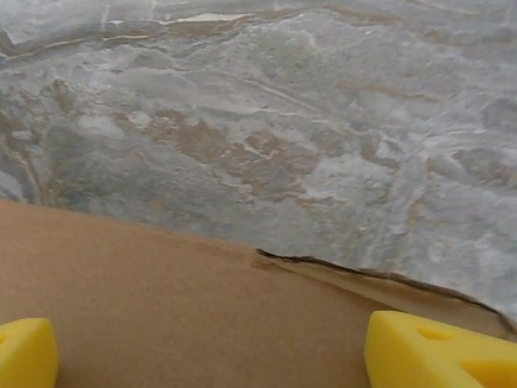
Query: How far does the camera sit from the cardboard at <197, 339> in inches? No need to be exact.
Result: 4 inches or so.
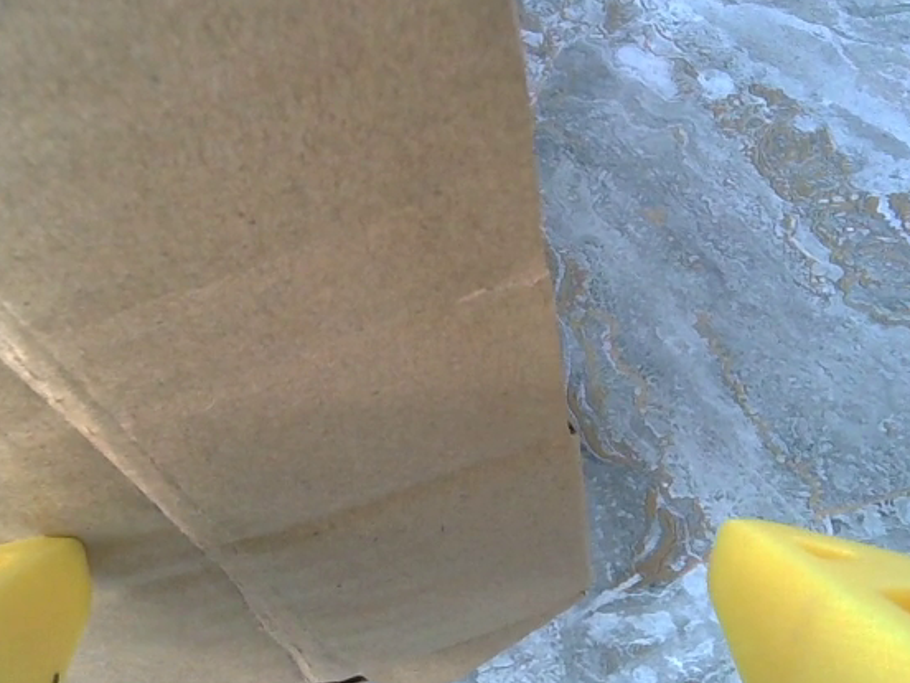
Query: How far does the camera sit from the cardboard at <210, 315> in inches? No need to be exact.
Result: 3 inches or so.
